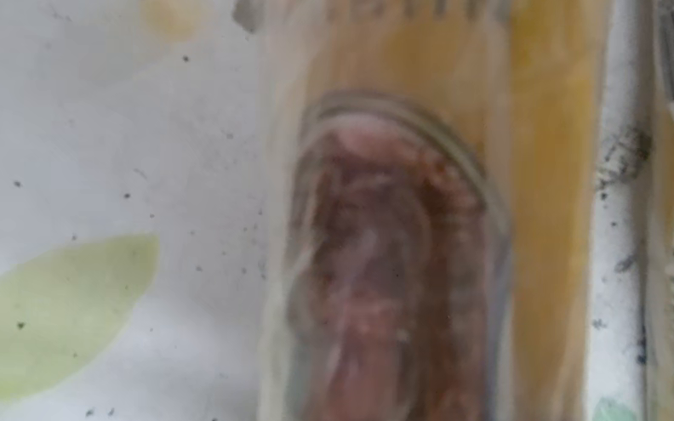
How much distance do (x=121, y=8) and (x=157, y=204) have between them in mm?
37

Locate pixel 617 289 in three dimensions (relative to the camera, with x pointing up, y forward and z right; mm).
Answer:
(-18, 133, 69)

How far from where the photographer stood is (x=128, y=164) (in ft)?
0.415

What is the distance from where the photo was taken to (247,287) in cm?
13.3

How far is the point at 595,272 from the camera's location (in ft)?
0.432

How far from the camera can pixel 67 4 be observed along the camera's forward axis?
0.119 meters

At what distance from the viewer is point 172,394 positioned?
0.139m

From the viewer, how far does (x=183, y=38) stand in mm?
120

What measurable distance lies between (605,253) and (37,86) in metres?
0.127

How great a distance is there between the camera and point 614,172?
126 millimetres

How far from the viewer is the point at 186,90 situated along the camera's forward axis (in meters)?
0.123

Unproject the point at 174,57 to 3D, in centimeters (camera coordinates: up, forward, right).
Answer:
(2.9, 12.1, -3.2)

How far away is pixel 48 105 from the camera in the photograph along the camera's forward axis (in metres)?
0.123

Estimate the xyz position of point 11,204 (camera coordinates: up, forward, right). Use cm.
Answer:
(0.1, 12.8, -6.5)
